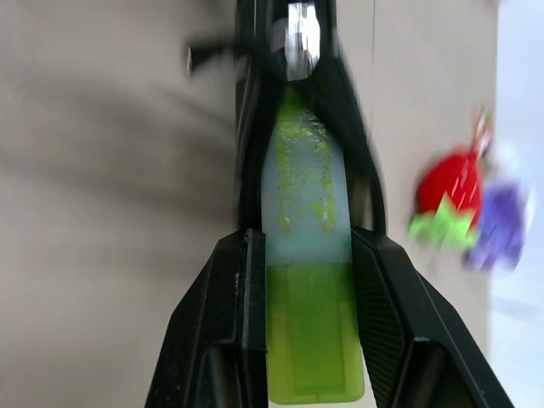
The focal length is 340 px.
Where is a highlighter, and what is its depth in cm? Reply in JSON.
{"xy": [308, 280], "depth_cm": 8.6}
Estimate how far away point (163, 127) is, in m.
0.170
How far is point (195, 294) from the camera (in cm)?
6.9
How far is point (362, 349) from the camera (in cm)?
8.5
